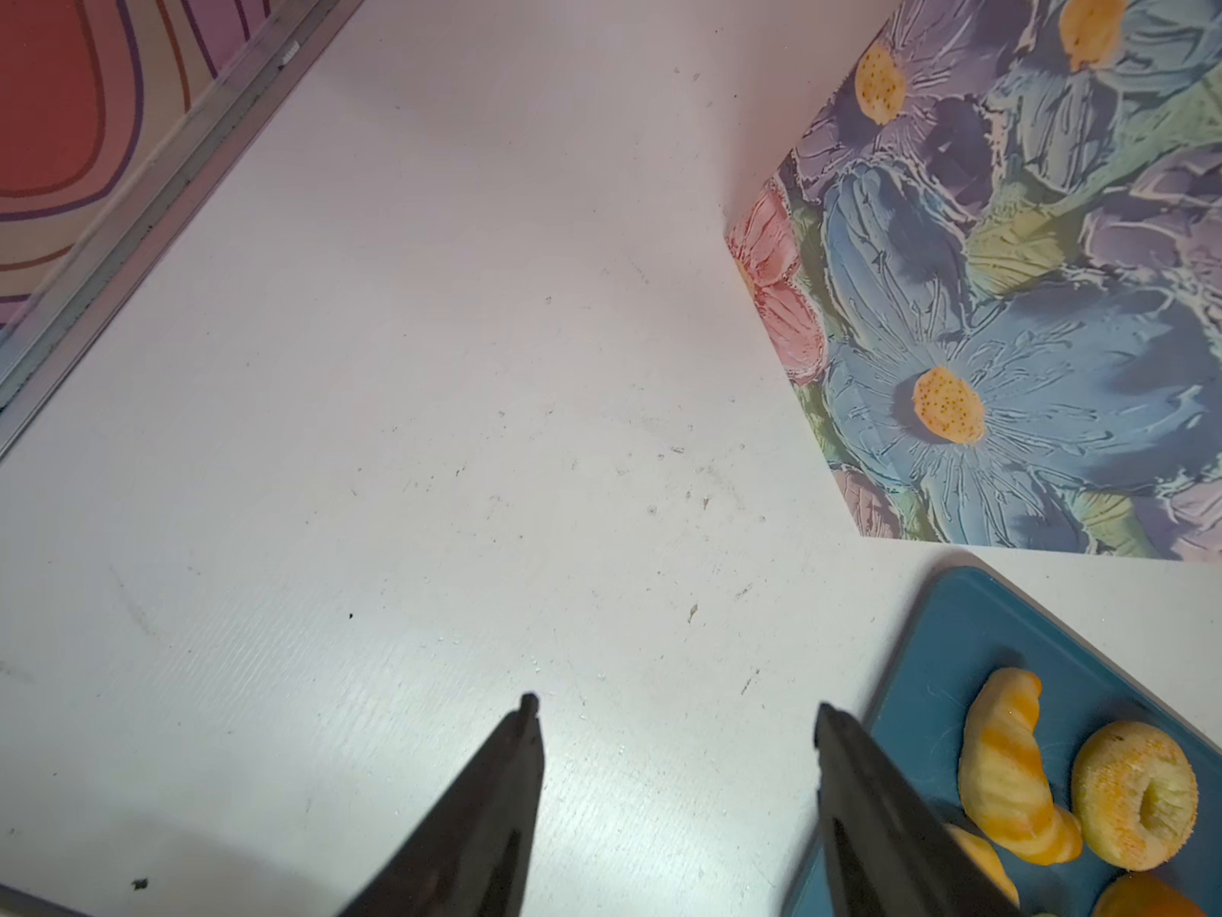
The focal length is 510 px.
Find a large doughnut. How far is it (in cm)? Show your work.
Pixel: (1137, 797)
Opposite edges: (1072, 796), (1197, 796)
Span in the image = 1197 - 1072 = 125 px
Physical span ≈ 8.9 cm
Depth = focal length · physical span / span in the image = 510 · 8.9 / 125 = 36.3 cm
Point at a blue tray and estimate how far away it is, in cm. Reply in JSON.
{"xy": [979, 632], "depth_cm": 36.0}
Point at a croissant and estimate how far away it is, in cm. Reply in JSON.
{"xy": [1004, 791], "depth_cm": 31.8}
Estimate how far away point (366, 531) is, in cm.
26.9
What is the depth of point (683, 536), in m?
0.314
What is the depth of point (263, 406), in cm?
26.1
